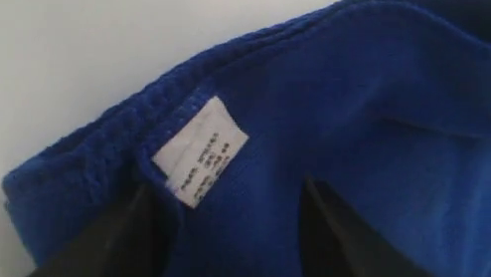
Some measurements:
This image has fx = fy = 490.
From end to end, how long is the white tag at 201,151? Answer in millimeters. Return JSON. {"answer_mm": 27}
